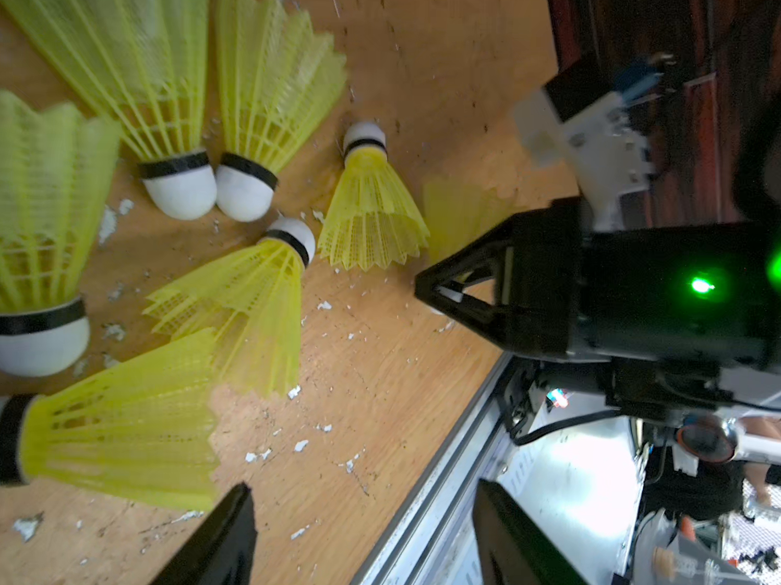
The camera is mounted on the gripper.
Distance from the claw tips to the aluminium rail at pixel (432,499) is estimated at 22 centimeters.
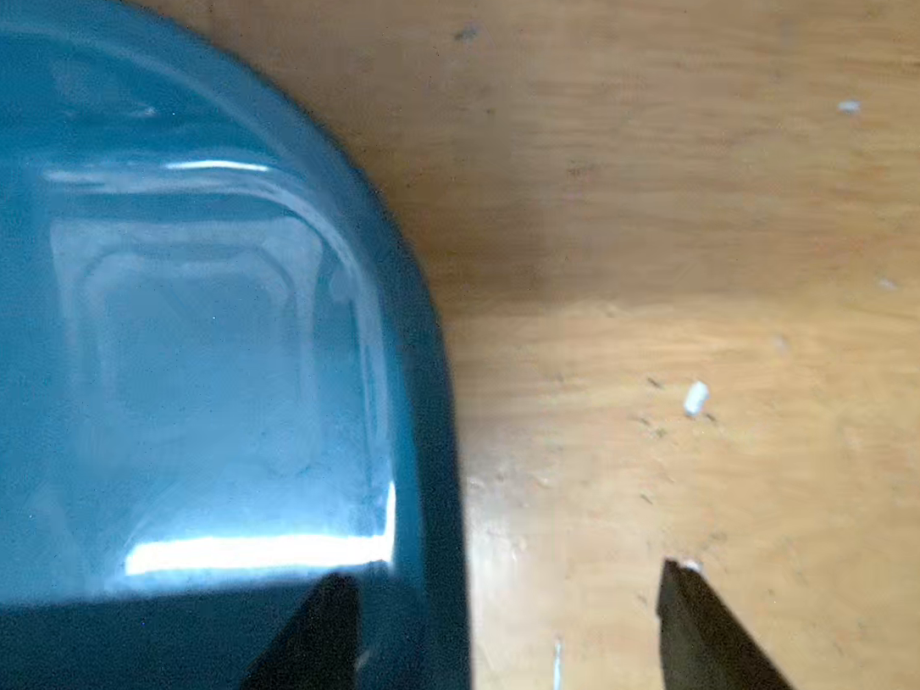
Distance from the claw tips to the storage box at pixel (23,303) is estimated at 12 centimeters.
